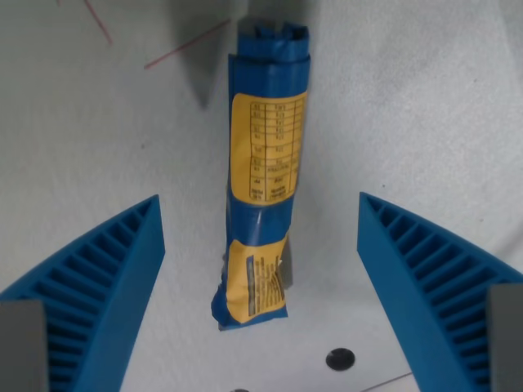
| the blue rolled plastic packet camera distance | 8 inches |
